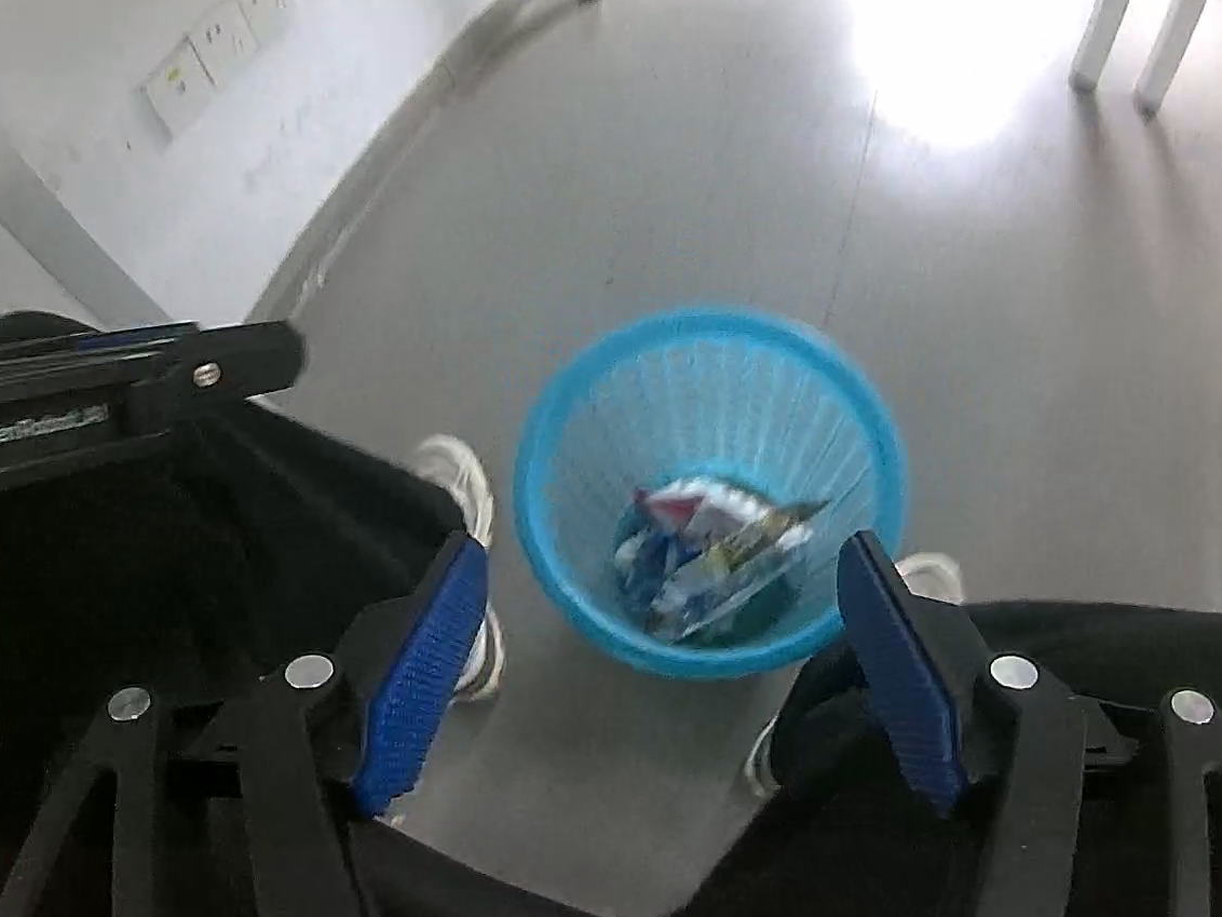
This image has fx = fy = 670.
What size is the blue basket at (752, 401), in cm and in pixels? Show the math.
Actual size ≈ 26.1 cm
Opposite edges: (516, 493), (905, 493)
Apparent size = 905 - 516 = 389 px
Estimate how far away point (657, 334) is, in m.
0.503
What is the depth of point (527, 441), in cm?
46.1
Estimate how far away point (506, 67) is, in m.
1.076
